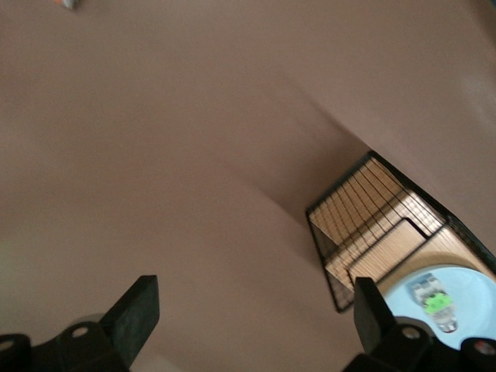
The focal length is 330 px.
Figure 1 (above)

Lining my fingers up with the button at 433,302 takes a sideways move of 8in right.
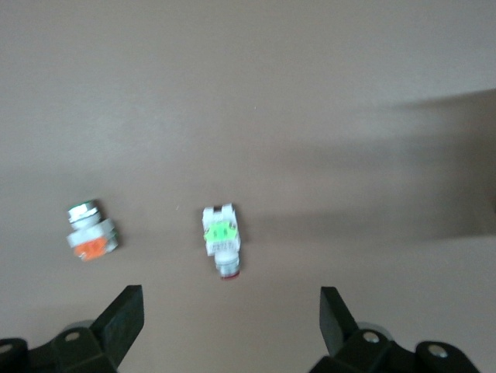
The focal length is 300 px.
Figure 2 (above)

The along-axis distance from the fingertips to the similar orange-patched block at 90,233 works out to 7in.
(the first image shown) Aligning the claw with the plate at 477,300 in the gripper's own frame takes 11in right and 6in down.
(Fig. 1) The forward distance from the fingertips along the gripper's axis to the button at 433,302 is 10in.
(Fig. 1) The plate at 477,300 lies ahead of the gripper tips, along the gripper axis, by 11in.
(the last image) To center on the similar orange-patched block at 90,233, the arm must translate left.
